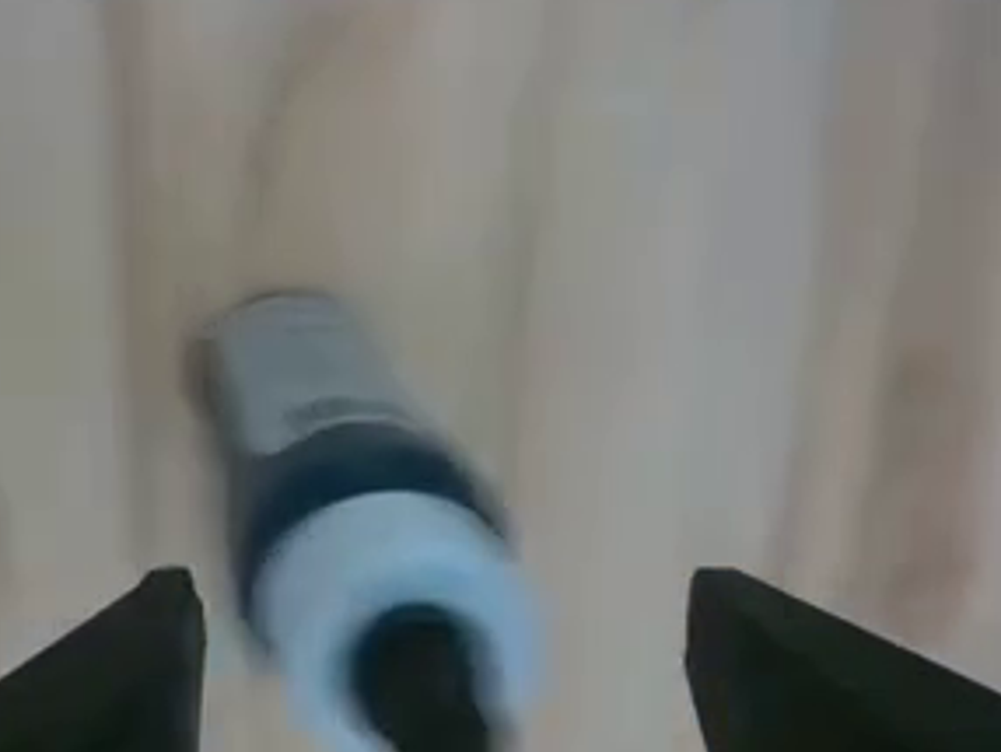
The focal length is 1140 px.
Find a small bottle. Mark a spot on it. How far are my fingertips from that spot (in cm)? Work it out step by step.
Where the fingertips would meet: pixel (446, 608), depth ≈ 10.9 cm
Small bottle: pixel (379, 582), depth ≈ 11.2 cm
Ahead = object depth - fingertip depth = 11.2 - 10.9 = 0.3 cm
Right of the fingertips ≈ -0.6 cm
Down from the fingertips ≈ -0.2 cm
Distance = sqrt(ahead^2 + right^2 + down^2) = sqrt(0.3^2 + (-0.6)^2 + (-0.2)^2) = 0.7 cm
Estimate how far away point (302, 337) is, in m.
0.18
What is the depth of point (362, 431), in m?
0.13
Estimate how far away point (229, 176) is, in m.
0.19
